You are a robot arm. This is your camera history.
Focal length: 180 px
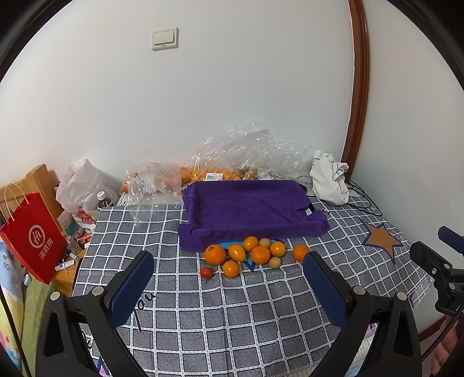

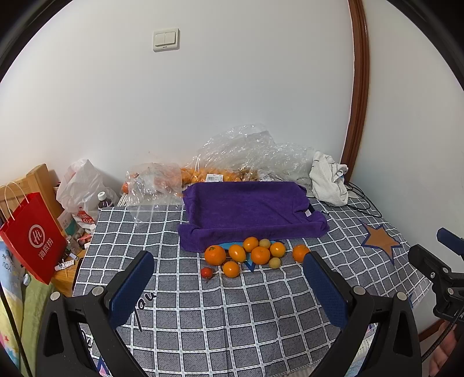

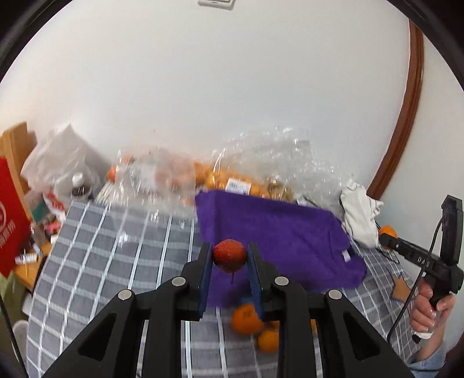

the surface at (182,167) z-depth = 39 centimeters
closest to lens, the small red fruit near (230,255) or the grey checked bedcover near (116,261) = the small red fruit
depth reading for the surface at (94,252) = 21 centimeters
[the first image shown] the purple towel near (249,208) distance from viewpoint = 48 centimeters
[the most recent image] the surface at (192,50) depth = 31 centimeters
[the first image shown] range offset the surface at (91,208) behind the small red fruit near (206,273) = 17 centimeters
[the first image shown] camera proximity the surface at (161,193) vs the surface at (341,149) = the surface at (161,193)
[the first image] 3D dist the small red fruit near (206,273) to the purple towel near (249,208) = 23 centimeters
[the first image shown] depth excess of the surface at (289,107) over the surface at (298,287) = 29 centimeters
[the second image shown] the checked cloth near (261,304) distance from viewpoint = 27 centimeters
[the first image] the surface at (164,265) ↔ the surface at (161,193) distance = 23 centimeters
